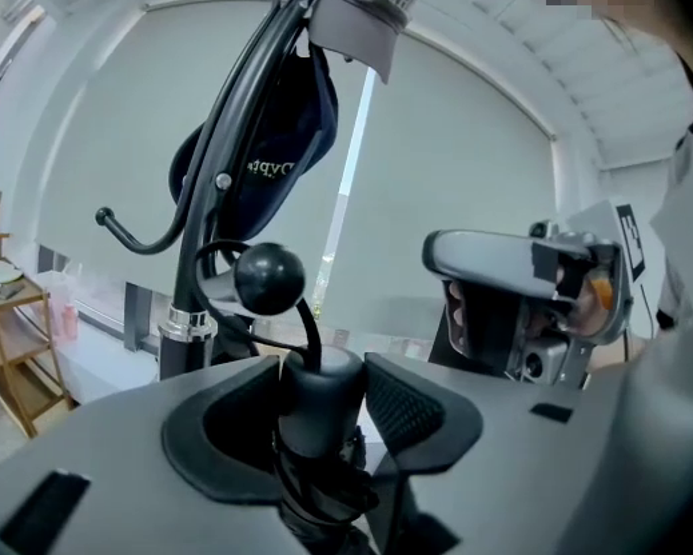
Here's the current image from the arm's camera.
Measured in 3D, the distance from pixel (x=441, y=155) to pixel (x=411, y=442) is 111.5 centimetres.
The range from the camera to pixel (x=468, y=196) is 91.7 centimetres.
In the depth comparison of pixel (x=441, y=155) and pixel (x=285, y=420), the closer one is pixel (x=285, y=420).
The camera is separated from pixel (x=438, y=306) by 93.2 centimetres.
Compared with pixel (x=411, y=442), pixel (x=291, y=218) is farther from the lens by 64.8 centimetres.
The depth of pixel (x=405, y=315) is 89.0 centimetres.
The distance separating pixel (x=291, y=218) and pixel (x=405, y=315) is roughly 63.7 centimetres.
